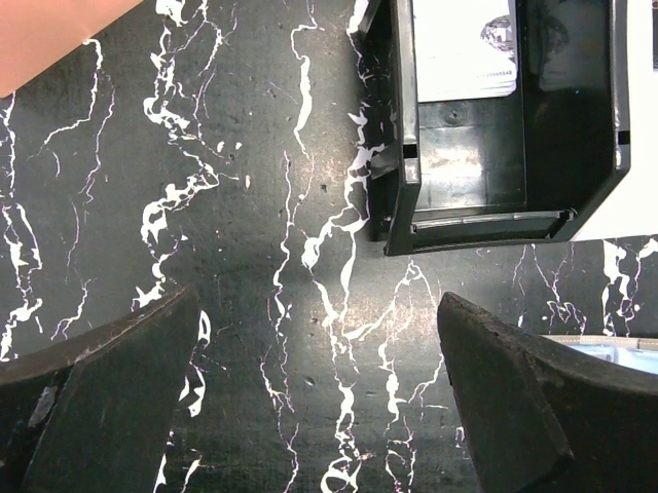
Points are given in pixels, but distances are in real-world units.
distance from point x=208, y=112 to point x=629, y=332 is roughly 34 centimeters
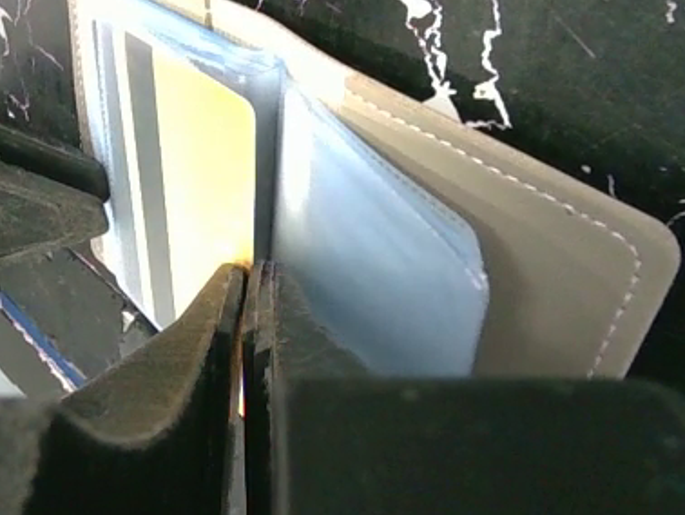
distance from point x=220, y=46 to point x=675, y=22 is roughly 8 centimeters
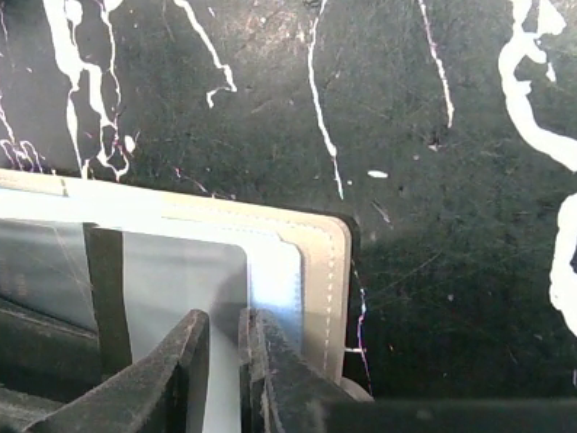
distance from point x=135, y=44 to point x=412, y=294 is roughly 10 centimeters
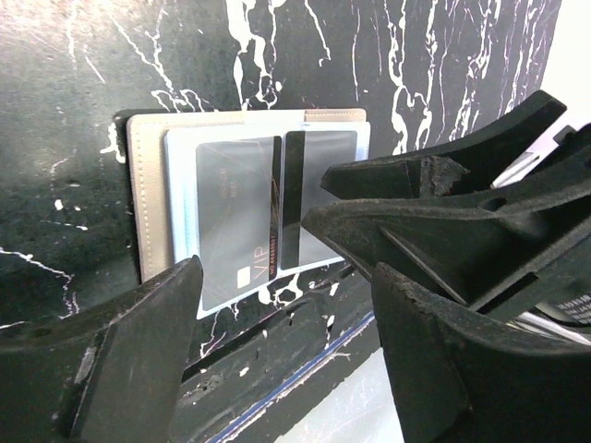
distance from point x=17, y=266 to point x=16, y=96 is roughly 6 centimeters
